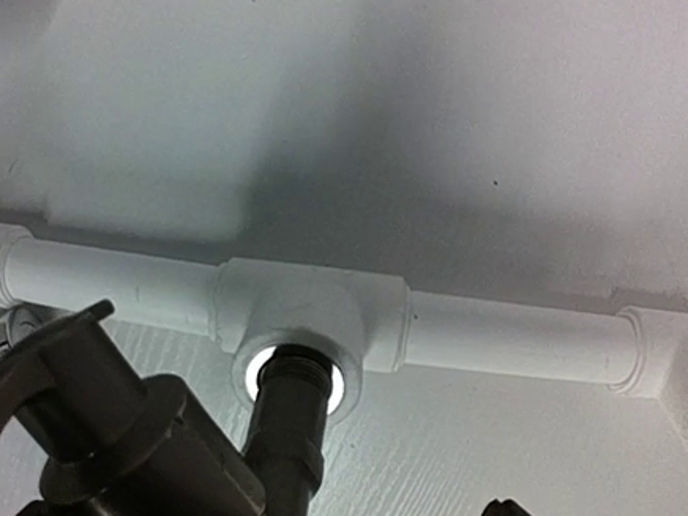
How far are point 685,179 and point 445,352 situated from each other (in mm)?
135

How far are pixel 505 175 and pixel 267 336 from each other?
0.12 m

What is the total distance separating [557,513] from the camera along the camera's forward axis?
8.13 inches

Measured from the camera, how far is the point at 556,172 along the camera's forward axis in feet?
0.68

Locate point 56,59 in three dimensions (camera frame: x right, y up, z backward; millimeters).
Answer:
(-126, 89, -206)

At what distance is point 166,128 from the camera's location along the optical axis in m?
0.21

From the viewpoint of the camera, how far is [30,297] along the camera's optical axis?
0.18 meters

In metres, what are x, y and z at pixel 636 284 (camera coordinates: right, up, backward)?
(0.123, -0.011, -0.206)

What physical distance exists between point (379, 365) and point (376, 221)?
0.186 ft

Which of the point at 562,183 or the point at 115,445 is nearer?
the point at 115,445

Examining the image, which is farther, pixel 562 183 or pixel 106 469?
pixel 562 183

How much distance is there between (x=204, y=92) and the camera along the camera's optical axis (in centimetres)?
20.6

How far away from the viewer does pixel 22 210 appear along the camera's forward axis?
0.21m

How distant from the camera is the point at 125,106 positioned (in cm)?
20.6

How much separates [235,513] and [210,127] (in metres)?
0.16

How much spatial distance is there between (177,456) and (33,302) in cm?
14.1

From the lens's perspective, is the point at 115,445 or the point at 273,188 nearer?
the point at 115,445

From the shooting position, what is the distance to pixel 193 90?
0.677 ft

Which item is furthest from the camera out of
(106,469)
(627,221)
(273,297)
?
(627,221)

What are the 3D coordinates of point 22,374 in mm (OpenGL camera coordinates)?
(-46, -17, -68)

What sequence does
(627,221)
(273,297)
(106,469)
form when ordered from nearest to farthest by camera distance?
(106,469)
(273,297)
(627,221)

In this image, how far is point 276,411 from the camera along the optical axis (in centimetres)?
12.6

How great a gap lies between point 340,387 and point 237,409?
74 millimetres
